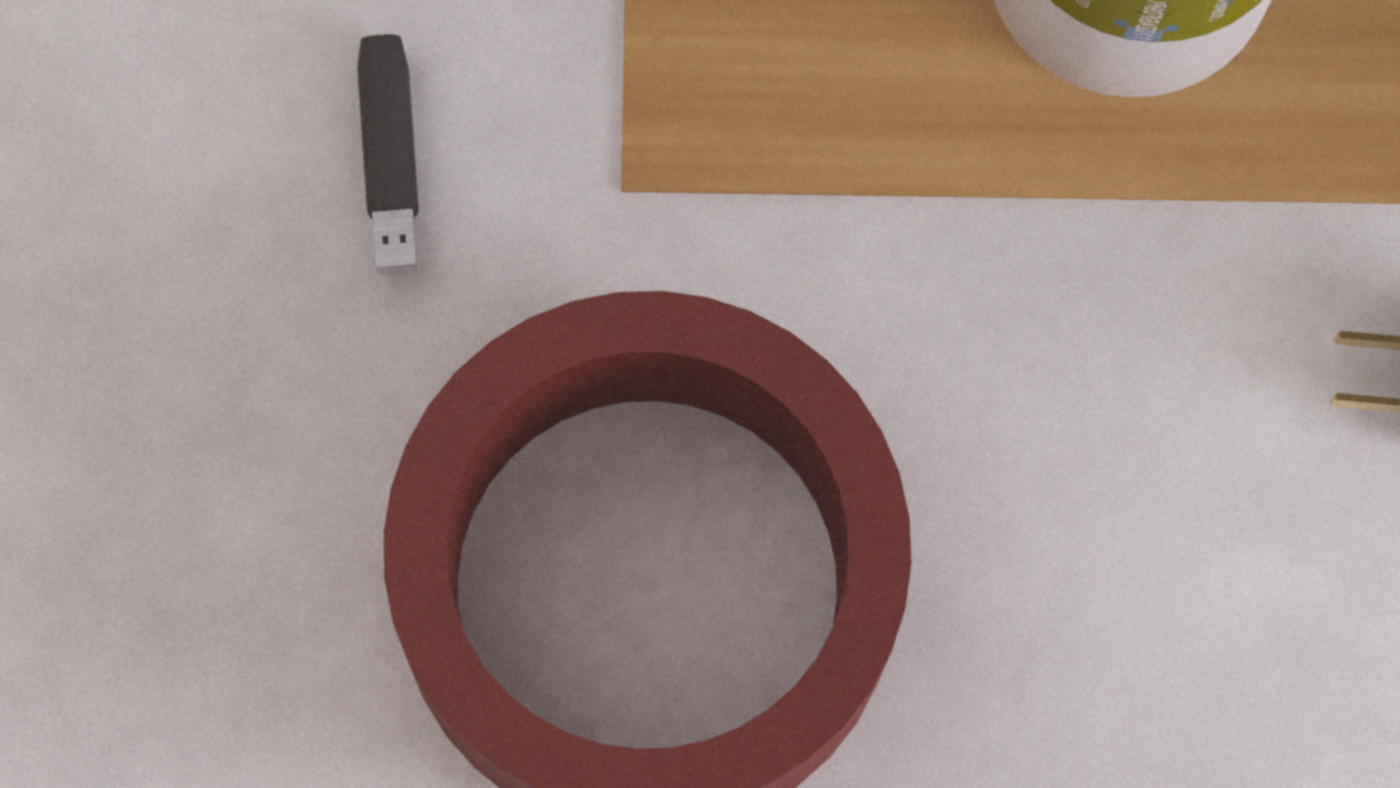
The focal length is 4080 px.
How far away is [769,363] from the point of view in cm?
77.8

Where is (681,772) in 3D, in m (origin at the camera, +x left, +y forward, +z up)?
(0.003, 0.763, -0.071)

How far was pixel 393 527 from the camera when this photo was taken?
77.1 cm

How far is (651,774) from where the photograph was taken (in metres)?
0.762

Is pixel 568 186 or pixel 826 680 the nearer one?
pixel 826 680

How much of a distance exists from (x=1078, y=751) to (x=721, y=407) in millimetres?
99

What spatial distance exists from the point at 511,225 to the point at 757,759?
0.133m

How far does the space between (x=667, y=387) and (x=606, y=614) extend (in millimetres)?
47

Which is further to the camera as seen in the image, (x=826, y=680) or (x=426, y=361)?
(x=426, y=361)

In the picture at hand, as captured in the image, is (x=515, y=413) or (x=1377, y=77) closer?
(x=515, y=413)

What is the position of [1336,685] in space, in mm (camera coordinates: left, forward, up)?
(-127, 816, -58)

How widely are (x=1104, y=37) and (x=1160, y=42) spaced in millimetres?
11

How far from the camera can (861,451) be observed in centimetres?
77.5

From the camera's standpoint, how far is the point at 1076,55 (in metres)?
0.820

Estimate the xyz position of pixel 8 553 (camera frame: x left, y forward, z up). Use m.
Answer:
(0.139, 0.818, -0.032)

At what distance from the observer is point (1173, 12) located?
2.557 ft

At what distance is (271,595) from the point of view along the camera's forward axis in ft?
2.679

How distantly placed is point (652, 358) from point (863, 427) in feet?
0.142

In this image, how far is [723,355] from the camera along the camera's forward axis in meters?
0.779

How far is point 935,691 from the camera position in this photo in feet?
2.673

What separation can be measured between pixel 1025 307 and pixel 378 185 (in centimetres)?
13.3
